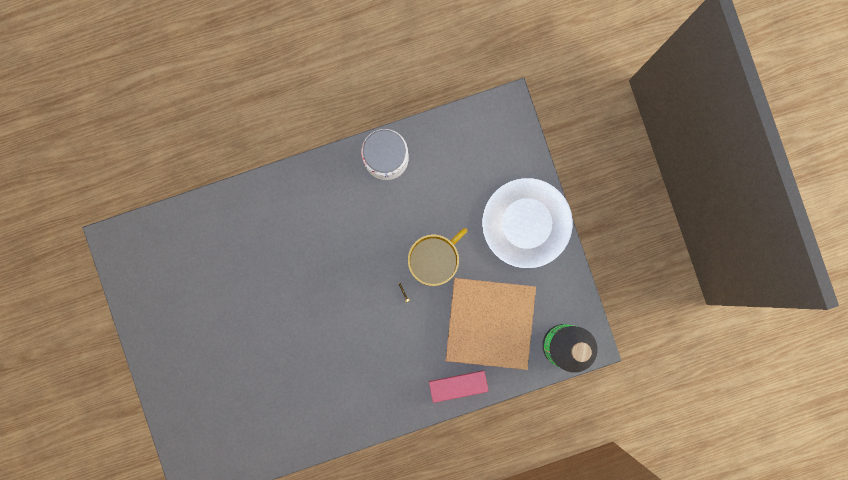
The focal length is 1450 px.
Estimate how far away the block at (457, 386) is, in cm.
258.4
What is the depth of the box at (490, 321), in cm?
255.1
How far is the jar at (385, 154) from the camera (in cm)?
246.5
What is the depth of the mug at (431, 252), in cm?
262.8
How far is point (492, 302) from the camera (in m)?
2.550
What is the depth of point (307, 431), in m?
2.567
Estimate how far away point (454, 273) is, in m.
2.477
